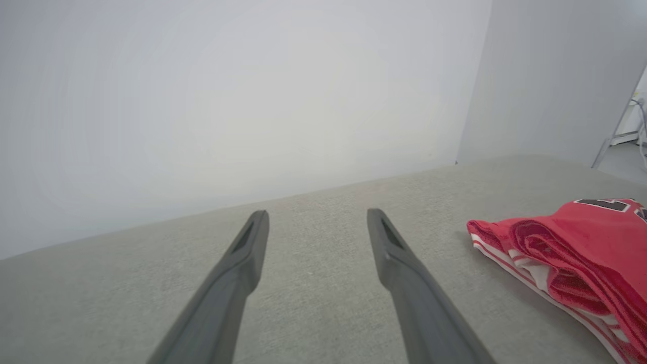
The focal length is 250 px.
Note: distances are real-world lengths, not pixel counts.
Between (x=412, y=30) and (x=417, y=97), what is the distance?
145 mm

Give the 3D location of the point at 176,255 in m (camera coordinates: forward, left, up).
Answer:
(0.286, 0.172, -0.097)

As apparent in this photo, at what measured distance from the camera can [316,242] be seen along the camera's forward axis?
287 millimetres

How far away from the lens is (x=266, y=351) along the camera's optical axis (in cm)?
18.1

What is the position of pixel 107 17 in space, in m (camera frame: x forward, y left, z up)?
(0.326, 0.299, 0.216)

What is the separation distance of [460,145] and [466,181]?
349mm

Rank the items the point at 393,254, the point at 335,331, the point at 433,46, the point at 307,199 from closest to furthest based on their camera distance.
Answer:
the point at 393,254 < the point at 335,331 < the point at 307,199 < the point at 433,46

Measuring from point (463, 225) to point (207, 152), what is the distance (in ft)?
1.39

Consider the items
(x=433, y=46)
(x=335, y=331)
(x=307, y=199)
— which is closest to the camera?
(x=335, y=331)

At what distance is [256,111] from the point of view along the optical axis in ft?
1.50

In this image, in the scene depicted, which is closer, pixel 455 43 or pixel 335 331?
pixel 335 331

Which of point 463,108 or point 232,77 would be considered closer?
point 232,77

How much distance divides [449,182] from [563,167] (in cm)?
24.6

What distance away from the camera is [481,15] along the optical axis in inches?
21.87

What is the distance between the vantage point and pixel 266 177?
51.4 centimetres

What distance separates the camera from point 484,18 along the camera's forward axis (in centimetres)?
56.3

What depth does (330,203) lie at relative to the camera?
36.4 cm

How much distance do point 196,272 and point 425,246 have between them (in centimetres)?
24.6

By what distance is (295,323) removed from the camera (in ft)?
0.66

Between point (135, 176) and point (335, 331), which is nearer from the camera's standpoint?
point (335, 331)

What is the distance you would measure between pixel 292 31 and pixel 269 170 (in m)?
0.27

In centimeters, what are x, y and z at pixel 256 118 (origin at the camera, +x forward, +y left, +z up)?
(46.1, 12.3, 10.2)

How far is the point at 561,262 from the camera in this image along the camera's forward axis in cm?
17.2
